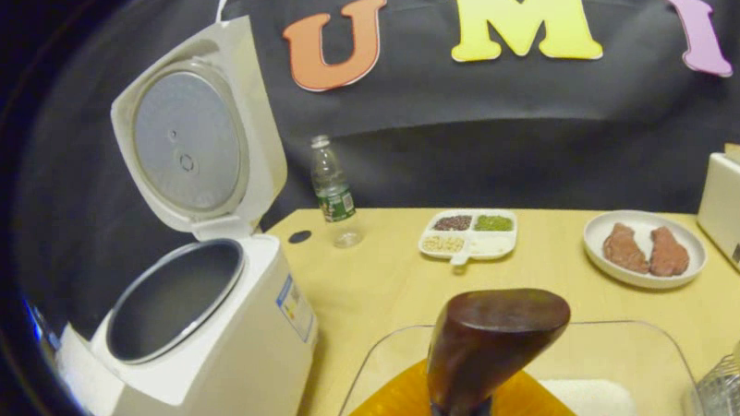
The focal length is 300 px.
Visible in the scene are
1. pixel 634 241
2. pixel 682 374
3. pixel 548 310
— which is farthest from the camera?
pixel 634 241

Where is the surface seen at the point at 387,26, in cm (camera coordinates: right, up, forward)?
(0.2, 52.4, 62.4)

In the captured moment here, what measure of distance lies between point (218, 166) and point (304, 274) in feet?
0.975

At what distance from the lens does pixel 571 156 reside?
55.2 cm

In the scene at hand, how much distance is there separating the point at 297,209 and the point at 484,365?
35.66 inches

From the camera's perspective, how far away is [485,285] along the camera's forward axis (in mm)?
360

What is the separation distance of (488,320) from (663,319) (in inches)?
13.31

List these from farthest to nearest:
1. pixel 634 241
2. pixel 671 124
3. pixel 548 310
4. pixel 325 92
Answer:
pixel 325 92, pixel 671 124, pixel 634 241, pixel 548 310

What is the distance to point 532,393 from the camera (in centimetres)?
8.1

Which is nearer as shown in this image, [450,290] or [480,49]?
[450,290]

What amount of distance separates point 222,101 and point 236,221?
14.5 centimetres

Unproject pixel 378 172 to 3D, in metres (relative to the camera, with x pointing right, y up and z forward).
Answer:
(0.019, 0.104, 0.780)

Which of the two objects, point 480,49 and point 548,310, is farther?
point 480,49

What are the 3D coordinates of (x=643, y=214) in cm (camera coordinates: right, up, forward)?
(45.7, 0.3, 34.9)

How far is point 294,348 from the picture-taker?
25.4cm

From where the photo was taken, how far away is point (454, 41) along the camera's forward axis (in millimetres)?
587

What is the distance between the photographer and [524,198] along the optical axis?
0.639 metres

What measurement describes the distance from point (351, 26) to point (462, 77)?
1.136 feet

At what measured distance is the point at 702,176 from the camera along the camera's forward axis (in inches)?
14.66

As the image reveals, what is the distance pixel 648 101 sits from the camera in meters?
0.407

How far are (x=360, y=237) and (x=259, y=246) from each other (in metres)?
0.294

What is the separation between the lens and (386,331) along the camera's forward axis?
0.331 m
